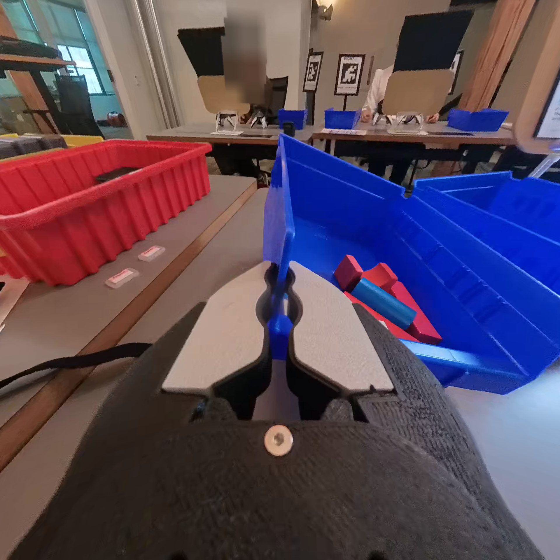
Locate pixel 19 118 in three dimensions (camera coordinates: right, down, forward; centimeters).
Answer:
(-327.7, -203.6, 295.8)

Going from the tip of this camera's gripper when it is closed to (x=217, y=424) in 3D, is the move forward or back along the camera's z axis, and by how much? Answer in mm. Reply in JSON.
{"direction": "back", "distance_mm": 92}

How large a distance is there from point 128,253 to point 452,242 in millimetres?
438

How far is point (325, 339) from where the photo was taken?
7.9 cm

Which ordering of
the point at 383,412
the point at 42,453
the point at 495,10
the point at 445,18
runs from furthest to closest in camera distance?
1. the point at 495,10
2. the point at 445,18
3. the point at 42,453
4. the point at 383,412

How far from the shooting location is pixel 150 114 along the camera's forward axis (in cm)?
427.7

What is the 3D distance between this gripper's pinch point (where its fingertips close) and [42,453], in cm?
24.4

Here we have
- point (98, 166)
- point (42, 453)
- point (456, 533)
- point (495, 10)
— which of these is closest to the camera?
point (456, 533)

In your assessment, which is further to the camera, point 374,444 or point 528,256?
point 528,256

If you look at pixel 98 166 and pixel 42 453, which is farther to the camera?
pixel 98 166

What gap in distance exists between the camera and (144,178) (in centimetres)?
36.7

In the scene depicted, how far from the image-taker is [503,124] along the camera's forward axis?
5.401 feet

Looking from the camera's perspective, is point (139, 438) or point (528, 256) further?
point (528, 256)

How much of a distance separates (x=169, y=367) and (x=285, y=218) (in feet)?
0.299

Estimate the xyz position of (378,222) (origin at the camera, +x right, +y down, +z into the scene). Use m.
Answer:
(0.161, -0.095, 0.385)

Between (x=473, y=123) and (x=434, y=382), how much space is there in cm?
207.5

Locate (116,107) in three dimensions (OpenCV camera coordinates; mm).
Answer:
(-3126, -3293, 4485)

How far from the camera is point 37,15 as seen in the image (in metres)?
3.401

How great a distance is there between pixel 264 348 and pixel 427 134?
1.829 metres

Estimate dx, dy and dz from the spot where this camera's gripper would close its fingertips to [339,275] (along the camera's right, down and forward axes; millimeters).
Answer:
(70, 3, 129)

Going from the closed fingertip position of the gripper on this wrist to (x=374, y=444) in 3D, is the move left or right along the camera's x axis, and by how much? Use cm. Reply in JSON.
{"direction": "right", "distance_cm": 2.0}

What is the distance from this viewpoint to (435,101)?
1390 millimetres

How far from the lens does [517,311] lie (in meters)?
0.185

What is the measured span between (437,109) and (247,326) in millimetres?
1954

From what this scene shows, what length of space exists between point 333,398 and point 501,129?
2.319 metres

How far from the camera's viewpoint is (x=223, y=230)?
1.579ft

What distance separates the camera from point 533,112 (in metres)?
0.376
